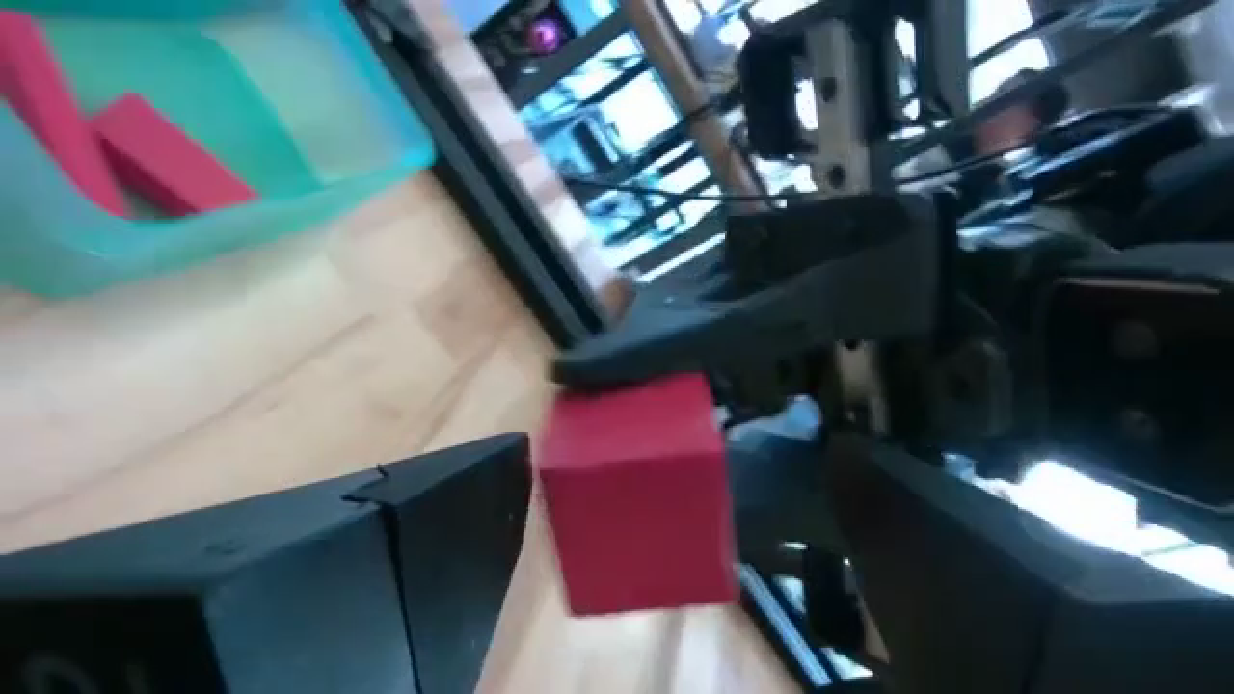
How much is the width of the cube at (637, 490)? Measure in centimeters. 3 centimeters.
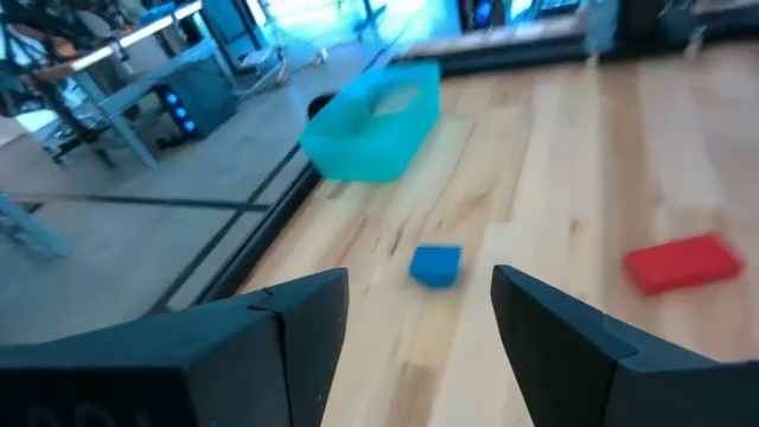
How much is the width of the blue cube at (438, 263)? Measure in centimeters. 4 centimeters.
